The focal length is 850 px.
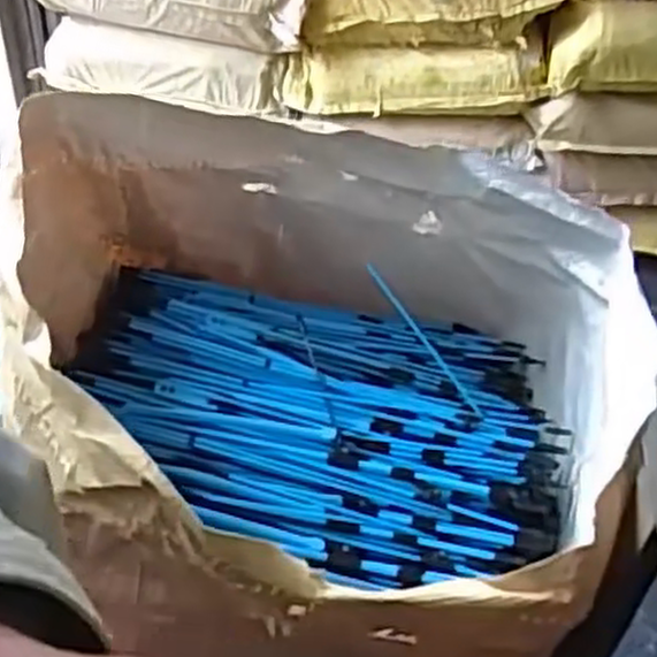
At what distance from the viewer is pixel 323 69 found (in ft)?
4.407

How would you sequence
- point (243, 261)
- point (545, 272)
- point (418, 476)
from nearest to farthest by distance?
point (418, 476), point (545, 272), point (243, 261)

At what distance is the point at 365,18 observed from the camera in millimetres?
1242

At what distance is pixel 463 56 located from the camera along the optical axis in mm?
1279

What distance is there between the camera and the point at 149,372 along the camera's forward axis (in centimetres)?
61.8

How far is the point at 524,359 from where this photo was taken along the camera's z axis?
70.7cm

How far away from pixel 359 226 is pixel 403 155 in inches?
3.24

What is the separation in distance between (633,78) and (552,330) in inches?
28.03

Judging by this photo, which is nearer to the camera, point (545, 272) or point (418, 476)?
point (418, 476)

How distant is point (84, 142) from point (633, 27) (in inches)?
36.13

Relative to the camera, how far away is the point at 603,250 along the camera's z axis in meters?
0.591

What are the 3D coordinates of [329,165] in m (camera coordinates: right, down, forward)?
(0.001, -0.124, 0.633)

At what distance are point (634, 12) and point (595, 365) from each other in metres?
0.809

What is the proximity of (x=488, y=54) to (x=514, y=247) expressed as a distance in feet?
2.413

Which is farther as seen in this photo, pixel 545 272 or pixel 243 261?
pixel 243 261

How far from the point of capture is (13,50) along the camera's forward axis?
1.349 meters

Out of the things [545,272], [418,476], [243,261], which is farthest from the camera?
[243,261]

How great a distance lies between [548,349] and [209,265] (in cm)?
29.0

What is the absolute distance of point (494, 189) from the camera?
0.606 meters

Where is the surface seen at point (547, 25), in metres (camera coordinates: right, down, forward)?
(0.343, -0.472, 1.282)

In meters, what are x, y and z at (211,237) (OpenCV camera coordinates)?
(-0.099, -0.078, 0.711)

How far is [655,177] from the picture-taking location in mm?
1359
